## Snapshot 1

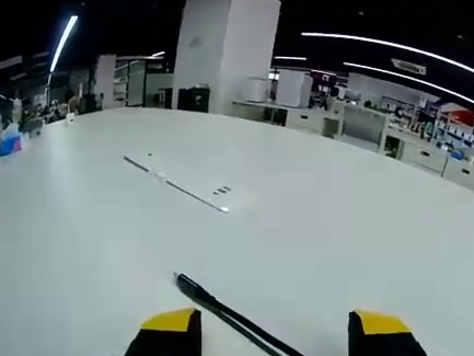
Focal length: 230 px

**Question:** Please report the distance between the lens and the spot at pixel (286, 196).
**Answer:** Somewhere near 284 millimetres.

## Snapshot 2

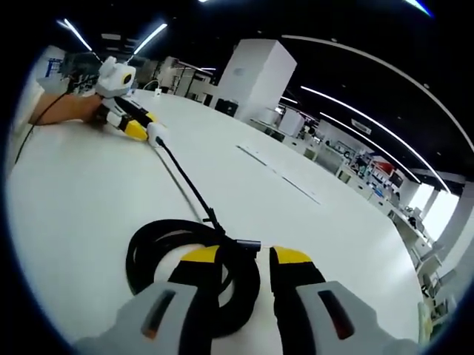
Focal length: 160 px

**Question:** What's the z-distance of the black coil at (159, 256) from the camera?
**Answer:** Looks like 97 millimetres.

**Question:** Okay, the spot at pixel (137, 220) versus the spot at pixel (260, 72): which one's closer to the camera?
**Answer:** Going with the spot at pixel (137, 220).

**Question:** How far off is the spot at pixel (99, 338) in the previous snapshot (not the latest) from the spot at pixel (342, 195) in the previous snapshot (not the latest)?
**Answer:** approx 318 millimetres

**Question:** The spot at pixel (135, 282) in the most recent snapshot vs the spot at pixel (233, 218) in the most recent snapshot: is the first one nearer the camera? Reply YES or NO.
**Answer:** YES.

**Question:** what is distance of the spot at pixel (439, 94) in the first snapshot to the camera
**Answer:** Somewhere near 3706 millimetres.

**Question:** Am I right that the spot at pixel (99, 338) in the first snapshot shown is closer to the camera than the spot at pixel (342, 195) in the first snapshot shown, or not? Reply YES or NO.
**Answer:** YES.

